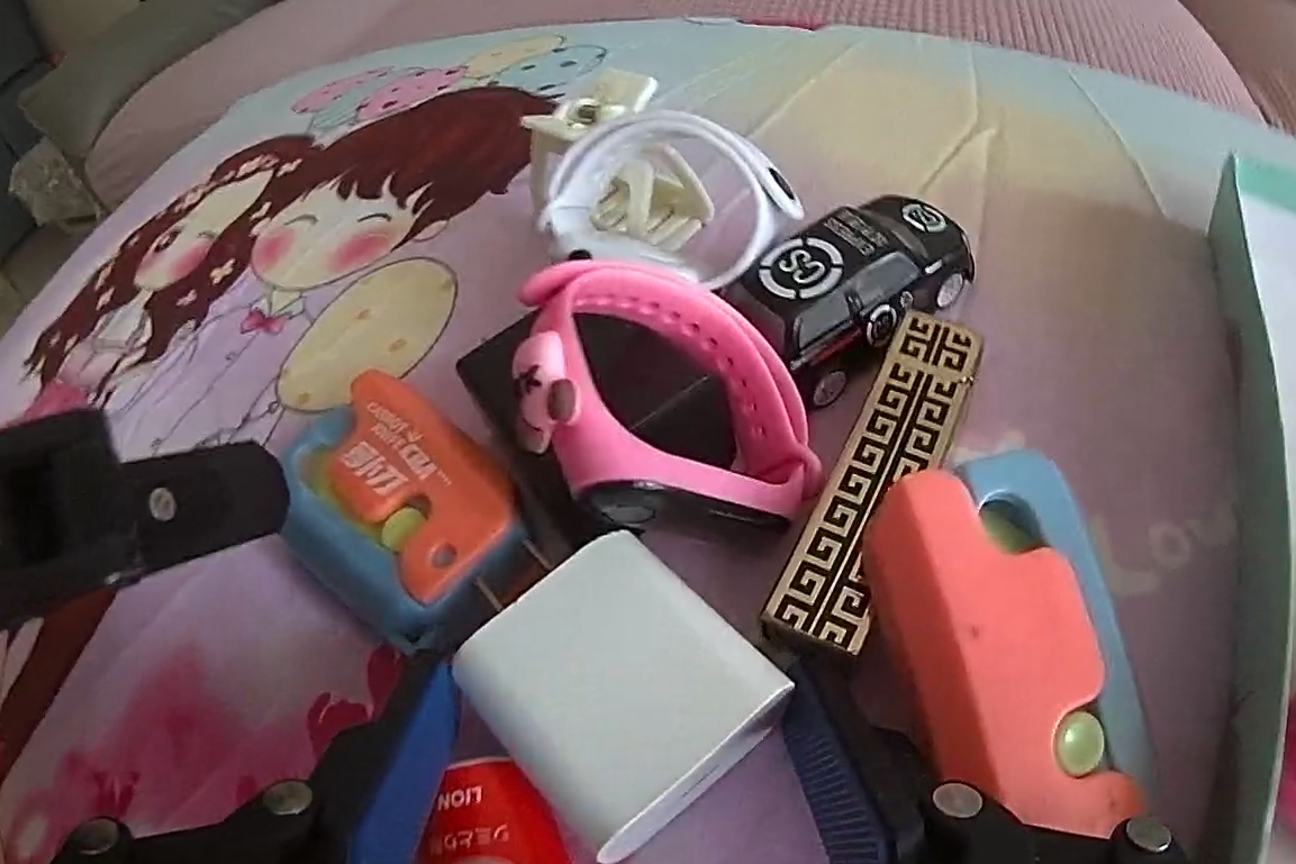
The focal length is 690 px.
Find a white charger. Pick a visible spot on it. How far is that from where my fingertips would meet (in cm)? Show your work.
Where the fingertips would meet: at (618, 675), depth ≈ 12.9 cm
White charger: at (619, 687), depth ≈ 10.2 cm
Ahead = object depth − fingertip depth = 10.2 − 12.9 = -2.7 cm
Right of the fingertips ≈ 0.0 cm
Down from the fingertips ≈ -0.6 cm
Total distance = √(ahead² + right² + down²) = √((-2.7)² + 0.0² + (-0.6)²) = 2.8 cm
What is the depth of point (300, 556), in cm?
15.3
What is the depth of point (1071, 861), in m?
0.063
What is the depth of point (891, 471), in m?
0.125
